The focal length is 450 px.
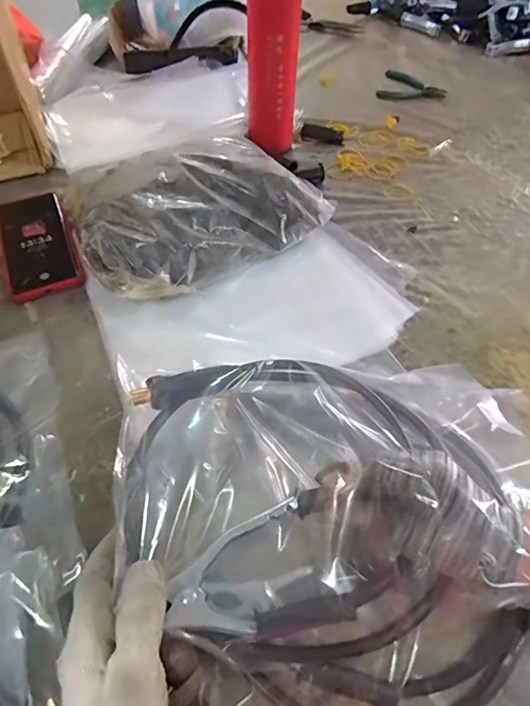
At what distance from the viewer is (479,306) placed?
485 mm

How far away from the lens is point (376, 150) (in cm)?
66.8

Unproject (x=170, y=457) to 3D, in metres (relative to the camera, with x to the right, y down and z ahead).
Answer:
(-0.074, 0.083, 0.354)

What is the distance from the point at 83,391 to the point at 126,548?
0.173 meters

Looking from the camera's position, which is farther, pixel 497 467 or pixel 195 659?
pixel 497 467

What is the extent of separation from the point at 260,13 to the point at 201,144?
0.159 m

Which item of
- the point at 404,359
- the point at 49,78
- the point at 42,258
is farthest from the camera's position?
the point at 49,78

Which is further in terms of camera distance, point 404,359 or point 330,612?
point 404,359

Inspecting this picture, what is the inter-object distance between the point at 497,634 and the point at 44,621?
11.88 inches

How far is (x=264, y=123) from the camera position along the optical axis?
0.623 meters

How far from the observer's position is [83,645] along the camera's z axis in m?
0.242

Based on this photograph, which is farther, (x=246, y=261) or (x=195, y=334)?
(x=246, y=261)

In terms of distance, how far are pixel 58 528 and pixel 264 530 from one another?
15.5 centimetres

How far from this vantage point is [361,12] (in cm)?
97.3

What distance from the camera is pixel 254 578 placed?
306 millimetres

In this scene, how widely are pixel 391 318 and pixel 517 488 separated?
0.193m

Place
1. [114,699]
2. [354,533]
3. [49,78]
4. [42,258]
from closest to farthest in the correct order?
[114,699]
[354,533]
[42,258]
[49,78]

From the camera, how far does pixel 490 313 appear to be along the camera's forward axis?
1.575 feet

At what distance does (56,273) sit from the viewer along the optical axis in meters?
0.496

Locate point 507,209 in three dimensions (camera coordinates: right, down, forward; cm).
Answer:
(31.5, -18.7, 58.5)

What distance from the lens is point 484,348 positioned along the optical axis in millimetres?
451

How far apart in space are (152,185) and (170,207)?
40 mm

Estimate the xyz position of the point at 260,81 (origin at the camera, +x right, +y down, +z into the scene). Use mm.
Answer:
(-6, -351, 582)
